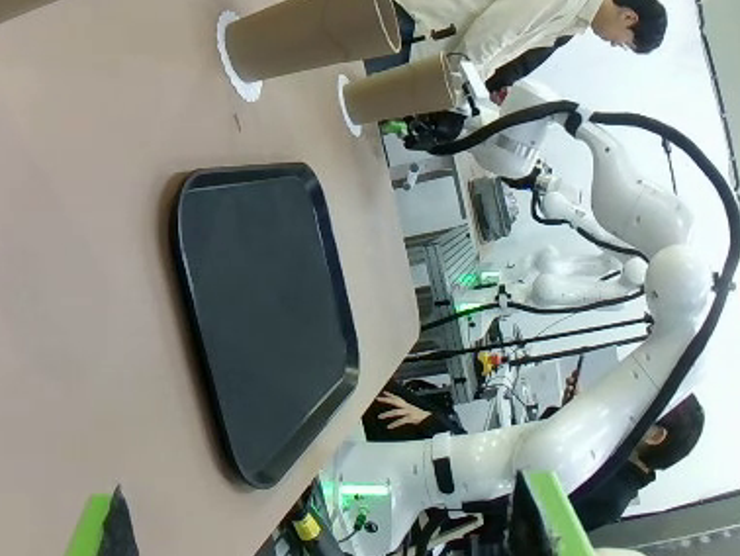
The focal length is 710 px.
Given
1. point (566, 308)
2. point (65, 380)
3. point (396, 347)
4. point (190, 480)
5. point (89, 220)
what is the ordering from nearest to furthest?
point (65, 380)
point (89, 220)
point (190, 480)
point (396, 347)
point (566, 308)

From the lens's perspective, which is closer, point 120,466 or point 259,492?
point 120,466

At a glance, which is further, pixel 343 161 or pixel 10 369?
pixel 343 161

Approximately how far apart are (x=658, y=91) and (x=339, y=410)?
311.3 centimetres

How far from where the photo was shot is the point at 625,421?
1.016 metres

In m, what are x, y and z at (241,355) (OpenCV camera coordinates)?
(-0.106, 0.065, 0.581)

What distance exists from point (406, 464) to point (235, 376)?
0.577 m

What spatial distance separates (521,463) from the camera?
3.331 ft

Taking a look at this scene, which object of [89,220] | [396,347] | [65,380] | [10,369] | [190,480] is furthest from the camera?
[396,347]

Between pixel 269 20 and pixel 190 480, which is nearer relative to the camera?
pixel 190 480

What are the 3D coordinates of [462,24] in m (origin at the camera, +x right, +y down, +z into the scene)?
(0.316, -0.843, 2.252)

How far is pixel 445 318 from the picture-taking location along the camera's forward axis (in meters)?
2.683

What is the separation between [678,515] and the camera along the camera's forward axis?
3977mm

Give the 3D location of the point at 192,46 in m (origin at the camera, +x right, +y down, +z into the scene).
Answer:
(-0.155, -0.204, 0.588)

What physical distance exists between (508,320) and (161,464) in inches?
95.43

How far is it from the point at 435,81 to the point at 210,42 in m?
0.450

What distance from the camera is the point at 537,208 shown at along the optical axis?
99.35 inches

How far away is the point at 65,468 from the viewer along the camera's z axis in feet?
1.172

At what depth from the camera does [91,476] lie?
0.376m

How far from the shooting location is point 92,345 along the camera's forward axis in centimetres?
40.3

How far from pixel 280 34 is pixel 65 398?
16.41 inches

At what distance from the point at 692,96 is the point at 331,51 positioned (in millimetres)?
3179

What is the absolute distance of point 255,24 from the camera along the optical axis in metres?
0.655
